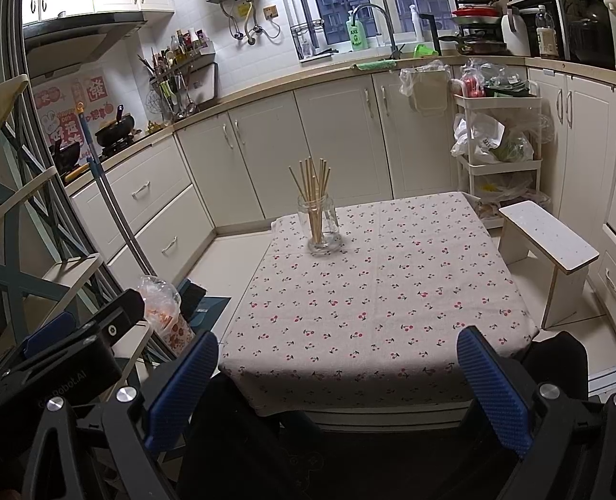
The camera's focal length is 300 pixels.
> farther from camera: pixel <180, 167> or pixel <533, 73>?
Pixel <180, 167>.
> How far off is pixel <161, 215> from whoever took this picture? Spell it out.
Five feet.
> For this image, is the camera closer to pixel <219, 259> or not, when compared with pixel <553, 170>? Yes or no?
No.
